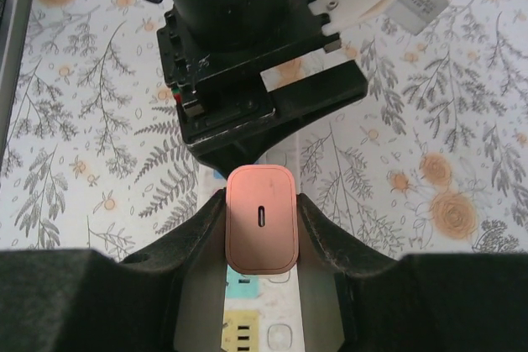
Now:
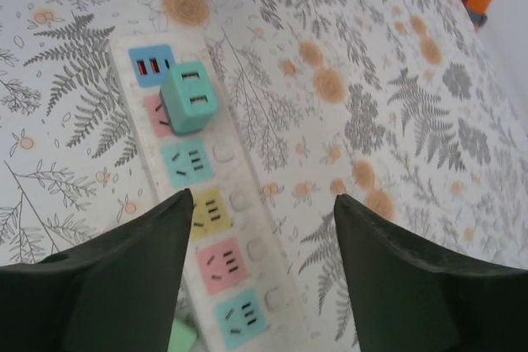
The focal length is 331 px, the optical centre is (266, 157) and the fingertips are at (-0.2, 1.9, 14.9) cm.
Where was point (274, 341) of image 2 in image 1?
out of view
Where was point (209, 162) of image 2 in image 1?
[258, 278]
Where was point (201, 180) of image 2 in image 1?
[242, 296]
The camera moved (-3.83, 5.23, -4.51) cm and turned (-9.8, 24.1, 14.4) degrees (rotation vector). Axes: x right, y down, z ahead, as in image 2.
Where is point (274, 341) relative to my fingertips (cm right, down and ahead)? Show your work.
Same point in image 1: out of view, so can't triangulate
Depth: about 25.3 cm
Right of the camera = (x - centre x) * depth / focal length = (274 - 266) * 25.3 / 331 = 0.6 cm
Down from the camera = (y - centre y) * depth / focal length = (341 - 157) * 25.3 / 331 = 14.1 cm
From the fingertips = (right, down, depth) - fingertips = (0.6, 14.1, 25.3) - (-0.2, 1.9, 14.9) = (0.8, 12.2, 10.4) cm
If I closed now, would that point be between the fingertips? no
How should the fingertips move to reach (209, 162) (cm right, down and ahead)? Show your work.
Same point in image 1: (258, 278)
Lens distortion: small
Without the rotation = (258, 278) rotated by (9.8, -24.1, -14.4) degrees = (140, 240)
Disparity in y = 240 - 162 = 78 px
Pixels from centre = 240 - 157 = 83 px
Depth = (focal length * move down - pixels from centre * move ahead) / disparity = (331 * 5.23 - 83 * (-4.51)) / 78 = (1731.13 - (-374.33)) / 78 = 2105.46 / 78 = 27.0 cm
Right of the camera = (x - centre x) * depth / focal length = (209 - 266) * 27.0 / 331 = -4.6 cm
Down from the camera = (y - centre y) * depth / focal length = (162 - 157) * 27.0 / 331 = 0.4 cm
From the fingertips = (right, down, depth) - fingertips = (-4.6, 0.4, 27.0) - (-0.2, 1.9, 14.9) = (-4.4, -1.5, 12.1) cm
If I closed now, would that point be between the fingertips? no
